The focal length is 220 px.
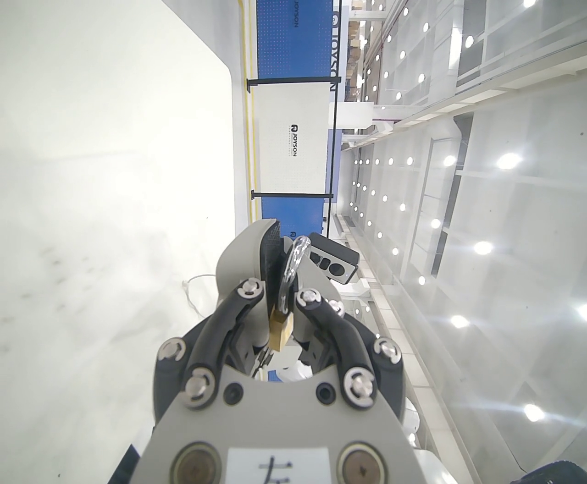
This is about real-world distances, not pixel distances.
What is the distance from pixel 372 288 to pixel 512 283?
446.1 centimetres

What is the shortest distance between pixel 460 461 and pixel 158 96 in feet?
26.715

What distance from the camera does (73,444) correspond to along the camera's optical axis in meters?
0.202

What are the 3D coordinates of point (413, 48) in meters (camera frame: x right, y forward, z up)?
(3.446, 5.484, 5.229)

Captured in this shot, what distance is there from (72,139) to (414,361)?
8.219 meters

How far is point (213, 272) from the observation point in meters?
0.550

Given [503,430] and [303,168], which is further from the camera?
[503,430]

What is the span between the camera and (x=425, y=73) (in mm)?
5247

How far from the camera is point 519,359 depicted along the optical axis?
379.6cm

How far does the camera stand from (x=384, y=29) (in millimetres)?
6215

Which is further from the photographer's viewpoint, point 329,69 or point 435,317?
point 435,317

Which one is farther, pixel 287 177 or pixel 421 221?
pixel 421 221

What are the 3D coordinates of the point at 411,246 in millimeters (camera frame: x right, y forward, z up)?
(3909, 6725, -113)

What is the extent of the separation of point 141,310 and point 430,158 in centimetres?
745.3

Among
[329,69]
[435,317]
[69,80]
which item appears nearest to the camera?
[69,80]

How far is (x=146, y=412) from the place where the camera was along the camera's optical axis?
33.0 cm

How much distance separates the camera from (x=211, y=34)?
1748 millimetres

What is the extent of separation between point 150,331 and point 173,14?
0.474 meters

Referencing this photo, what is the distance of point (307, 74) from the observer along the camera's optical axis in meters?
2.662

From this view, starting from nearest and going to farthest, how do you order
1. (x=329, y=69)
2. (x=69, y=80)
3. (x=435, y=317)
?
(x=69, y=80) → (x=329, y=69) → (x=435, y=317)

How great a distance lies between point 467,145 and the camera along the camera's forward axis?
4801mm

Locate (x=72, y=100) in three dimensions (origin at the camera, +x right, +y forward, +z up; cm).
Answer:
(-19.1, 17.9, 12.8)

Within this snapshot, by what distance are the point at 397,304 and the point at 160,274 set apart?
8.314 metres
